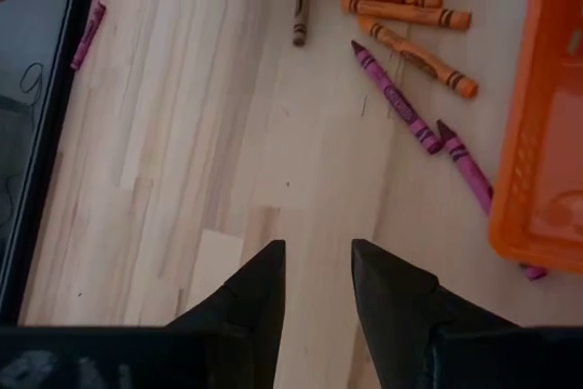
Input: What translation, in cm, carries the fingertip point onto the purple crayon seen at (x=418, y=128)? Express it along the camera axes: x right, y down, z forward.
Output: (6.1, -5.8, 8.7)
